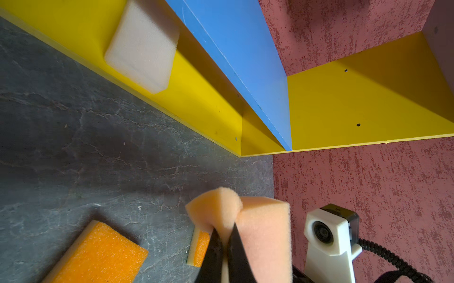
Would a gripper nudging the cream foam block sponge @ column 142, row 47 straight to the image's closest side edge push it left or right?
left

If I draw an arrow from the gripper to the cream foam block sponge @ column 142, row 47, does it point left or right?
left

